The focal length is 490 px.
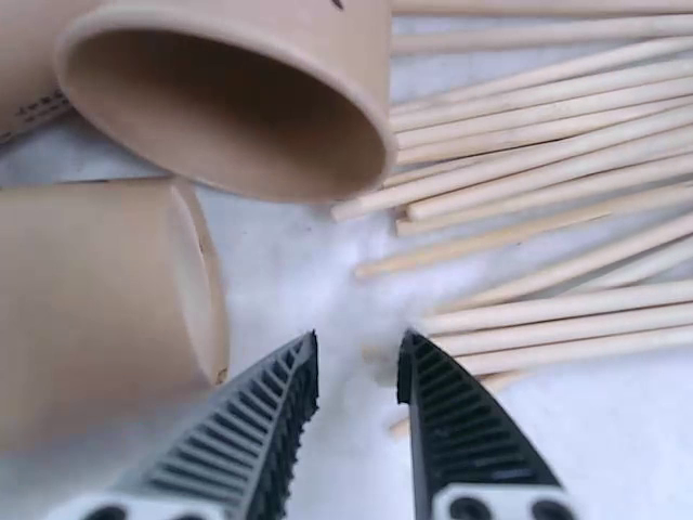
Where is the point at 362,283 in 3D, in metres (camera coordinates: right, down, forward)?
(0.005, 0.007, 0.152)

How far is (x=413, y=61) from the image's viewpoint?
158 millimetres

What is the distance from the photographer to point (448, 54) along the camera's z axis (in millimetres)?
158

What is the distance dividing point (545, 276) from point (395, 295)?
0.147ft

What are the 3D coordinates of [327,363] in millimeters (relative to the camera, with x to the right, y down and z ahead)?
(-6, 31, 149)

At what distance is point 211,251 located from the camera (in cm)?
14.8

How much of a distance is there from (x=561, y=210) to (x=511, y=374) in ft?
0.17

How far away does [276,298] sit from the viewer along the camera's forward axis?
6.03 inches

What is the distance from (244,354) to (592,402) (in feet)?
0.34

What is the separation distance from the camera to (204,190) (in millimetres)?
158

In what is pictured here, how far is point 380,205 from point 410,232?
13 mm

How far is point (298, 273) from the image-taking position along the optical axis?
15.4 cm

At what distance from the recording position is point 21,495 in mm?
141

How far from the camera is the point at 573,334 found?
0.470 ft

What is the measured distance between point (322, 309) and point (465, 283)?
0.148 feet

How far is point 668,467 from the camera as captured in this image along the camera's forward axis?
138 millimetres

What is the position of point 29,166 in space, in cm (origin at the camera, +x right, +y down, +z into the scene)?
(-10.2, -3.1, 15.8)
